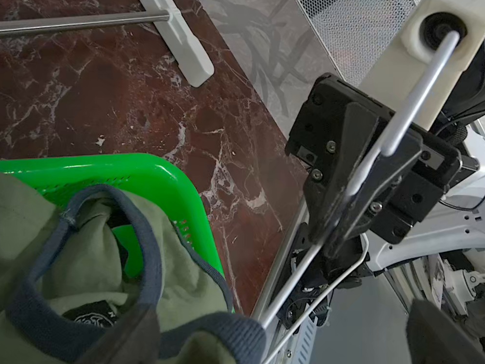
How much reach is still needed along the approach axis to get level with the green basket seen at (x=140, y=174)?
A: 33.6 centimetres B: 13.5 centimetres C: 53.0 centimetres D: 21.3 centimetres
D: 21.3 centimetres
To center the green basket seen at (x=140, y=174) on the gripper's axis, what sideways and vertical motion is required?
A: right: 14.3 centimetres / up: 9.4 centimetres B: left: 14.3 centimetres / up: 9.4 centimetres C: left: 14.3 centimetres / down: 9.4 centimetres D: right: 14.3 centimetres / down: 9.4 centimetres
C: left: 14.3 centimetres / down: 9.4 centimetres
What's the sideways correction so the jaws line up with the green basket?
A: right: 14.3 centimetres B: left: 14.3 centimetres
B: left: 14.3 centimetres
